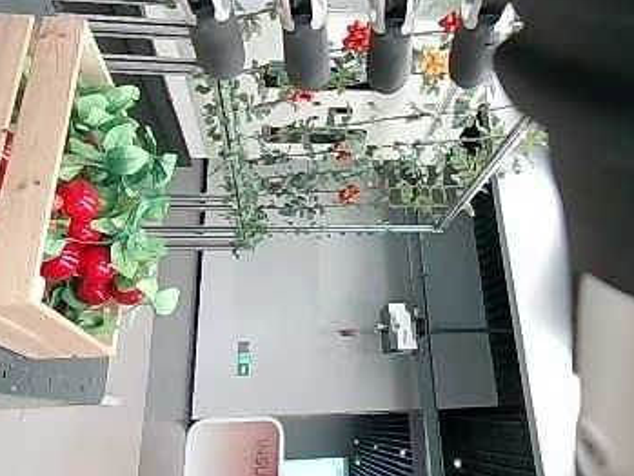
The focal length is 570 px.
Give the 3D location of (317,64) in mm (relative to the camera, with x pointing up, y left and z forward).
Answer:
(57, 0, 189)

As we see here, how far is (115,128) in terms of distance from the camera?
846 mm

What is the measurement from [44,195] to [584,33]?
721mm

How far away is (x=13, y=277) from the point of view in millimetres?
657

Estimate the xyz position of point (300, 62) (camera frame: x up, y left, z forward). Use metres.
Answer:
(0.057, 0.005, 0.187)

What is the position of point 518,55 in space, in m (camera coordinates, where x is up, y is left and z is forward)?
(0.023, -0.026, 0.071)

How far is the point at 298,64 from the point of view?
0.187 m

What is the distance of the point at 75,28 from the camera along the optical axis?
2.602 feet

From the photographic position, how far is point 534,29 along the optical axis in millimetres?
67

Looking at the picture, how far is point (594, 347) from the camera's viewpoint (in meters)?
0.091

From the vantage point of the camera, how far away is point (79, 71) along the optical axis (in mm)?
853

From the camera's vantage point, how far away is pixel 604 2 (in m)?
0.058

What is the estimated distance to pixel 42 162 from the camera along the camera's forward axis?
713mm
